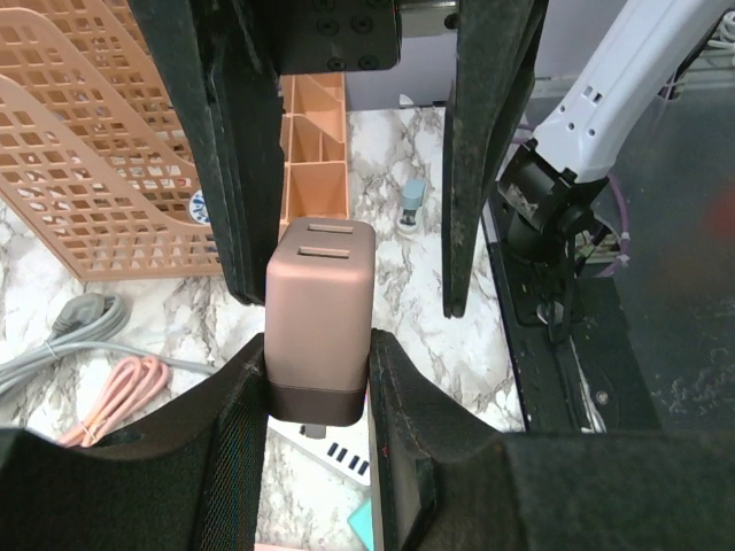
the spot at pixel (586,164) depth: 43.7 centimeters
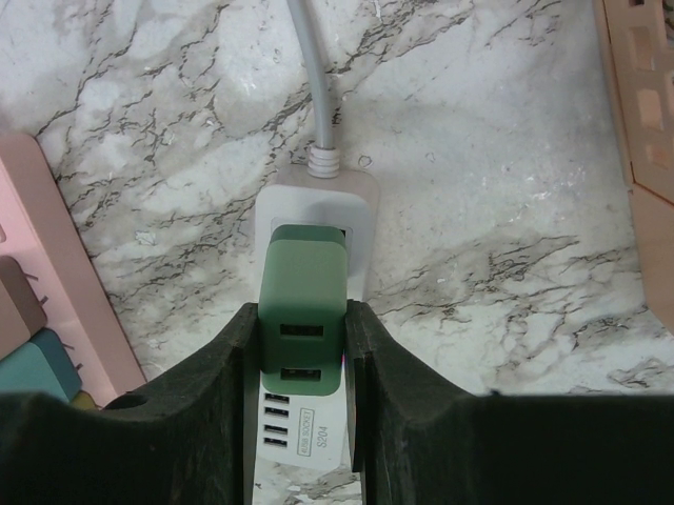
the spot at pixel (56,378) depth: 22.9 centimeters
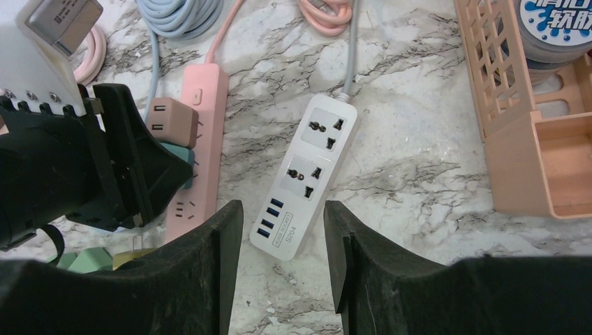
the spot at pixel (481,19) depth: 25.0 centimeters
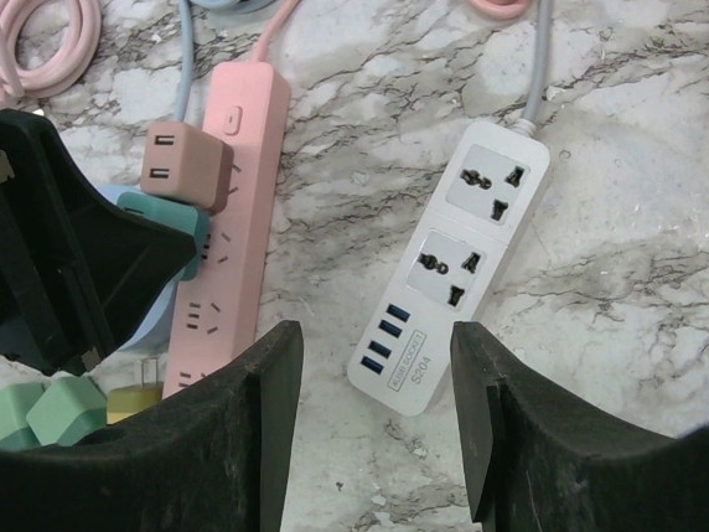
the spot at pixel (66,345) depth: 21.4 centimeters
